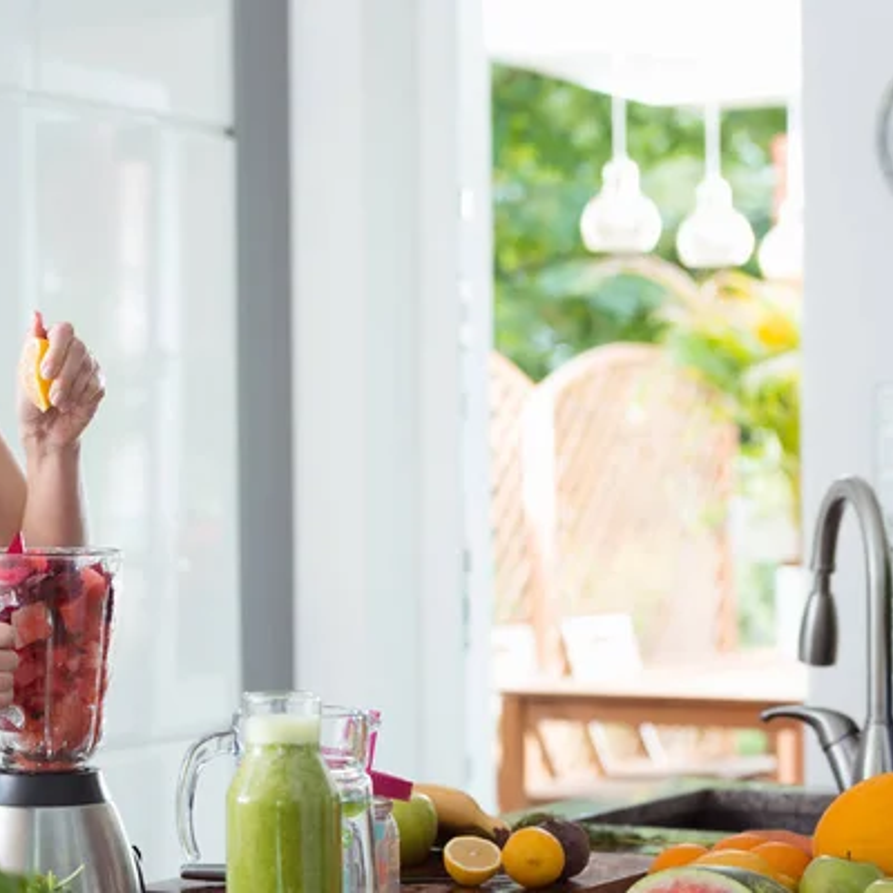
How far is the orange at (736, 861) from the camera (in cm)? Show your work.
Edges: (697, 859), (778, 874)
Real size ≈ 6.0 cm
Size in the image = √((778 − 697)² + (874 − 859)²) = 82 px
Focal length ≈ 2020 px
Distance = focal length × real size / size in the image = 2020 × 6.0 / 82 = 147.8 cm
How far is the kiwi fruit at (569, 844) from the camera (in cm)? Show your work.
Edges: (546, 815), (580, 874)
Real size ≈ 5.4 cm
Size in the image = √((580 − 546)² + (874 − 815)²) = 68 px
Distance = focal length × real size / size in the image = 2020 × 5.4 / 68 = 160.4 cm
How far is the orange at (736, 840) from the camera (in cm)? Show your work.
Edges: (714, 843), (767, 840)
Real size ≈ 4.3 cm
Size in the image = √((767 − 714)² + (843 − 840)²) = 53 px
Distance = focal length × real size / size in the image = 2020 × 4.3 / 53 = 163.9 cm
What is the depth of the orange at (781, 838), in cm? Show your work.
Edges: (747, 831), (812, 856)
Real size ≈ 5.8 cm
Size in the image = √((812 − 747)² + (856 − 831)²) = 70 px
Distance = focal length × real size / size in the image = 2020 × 5.8 / 70 = 167.4 cm
